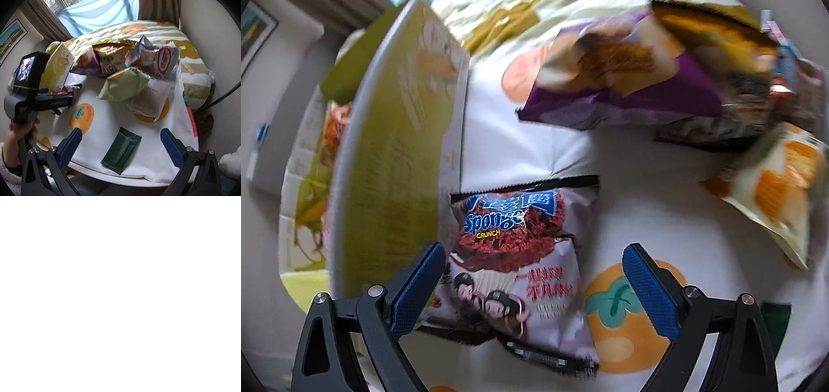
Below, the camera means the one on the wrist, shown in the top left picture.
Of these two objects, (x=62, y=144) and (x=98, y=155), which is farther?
(x=98, y=155)

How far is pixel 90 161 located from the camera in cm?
18.5

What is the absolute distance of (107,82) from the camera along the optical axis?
0.574 feet

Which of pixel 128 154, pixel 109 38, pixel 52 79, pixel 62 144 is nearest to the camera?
pixel 62 144

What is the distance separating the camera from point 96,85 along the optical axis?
0.903 feet

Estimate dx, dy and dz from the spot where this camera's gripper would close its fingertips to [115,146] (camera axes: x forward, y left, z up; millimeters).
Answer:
(53, 12, -58)

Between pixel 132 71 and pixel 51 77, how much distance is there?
0.977 feet

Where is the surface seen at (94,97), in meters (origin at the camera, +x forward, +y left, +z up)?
(0.261, 0.074, 0.016)

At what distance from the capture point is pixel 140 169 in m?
0.150

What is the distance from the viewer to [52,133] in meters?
0.255

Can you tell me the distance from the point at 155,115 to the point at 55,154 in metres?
0.176

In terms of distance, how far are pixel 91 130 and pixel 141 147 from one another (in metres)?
0.130

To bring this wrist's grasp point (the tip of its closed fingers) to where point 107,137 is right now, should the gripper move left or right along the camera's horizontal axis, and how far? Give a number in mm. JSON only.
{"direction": "left", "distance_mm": 30}

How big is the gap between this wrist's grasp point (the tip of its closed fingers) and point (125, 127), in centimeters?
7.8

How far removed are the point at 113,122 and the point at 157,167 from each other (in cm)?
14.3

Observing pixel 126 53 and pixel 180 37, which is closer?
pixel 126 53

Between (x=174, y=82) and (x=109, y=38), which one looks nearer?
(x=174, y=82)

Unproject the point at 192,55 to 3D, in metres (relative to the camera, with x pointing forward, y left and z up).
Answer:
(0.392, -0.453, 0.299)

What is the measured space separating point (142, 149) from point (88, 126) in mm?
147

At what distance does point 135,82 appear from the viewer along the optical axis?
0.569 feet

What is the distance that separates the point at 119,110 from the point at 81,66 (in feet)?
0.578

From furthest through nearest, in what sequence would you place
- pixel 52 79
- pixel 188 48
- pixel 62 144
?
1. pixel 188 48
2. pixel 52 79
3. pixel 62 144

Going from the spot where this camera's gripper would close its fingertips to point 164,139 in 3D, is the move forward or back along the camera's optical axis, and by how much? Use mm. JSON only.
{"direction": "back", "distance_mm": 32}

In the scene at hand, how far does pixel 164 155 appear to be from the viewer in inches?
5.89

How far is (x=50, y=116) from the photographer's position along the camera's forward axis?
0.288m

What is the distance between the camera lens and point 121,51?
0.199 m

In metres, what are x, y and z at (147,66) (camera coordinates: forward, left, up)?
(0.202, -0.066, 0.086)
